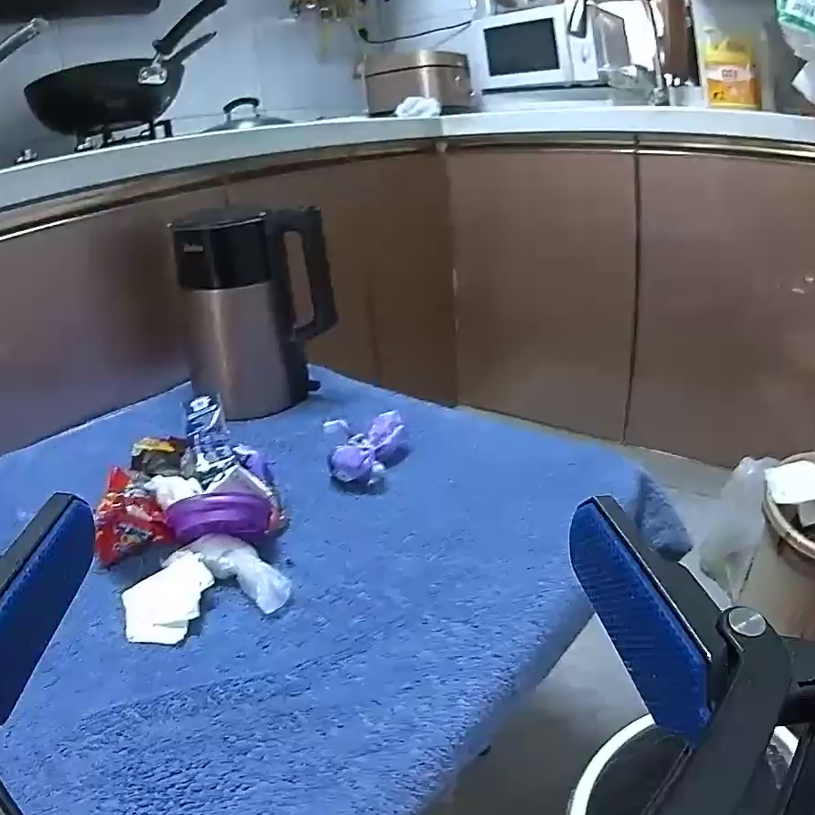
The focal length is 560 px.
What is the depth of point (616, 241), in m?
1.003
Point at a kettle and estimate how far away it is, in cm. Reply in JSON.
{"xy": [242, 332], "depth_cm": 64.3}
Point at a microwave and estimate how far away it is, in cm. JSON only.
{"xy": [525, 50], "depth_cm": 146.2}
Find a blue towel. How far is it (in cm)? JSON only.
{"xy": [253, 758], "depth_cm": 24.6}
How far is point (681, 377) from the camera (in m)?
0.981
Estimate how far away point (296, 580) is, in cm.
39.5
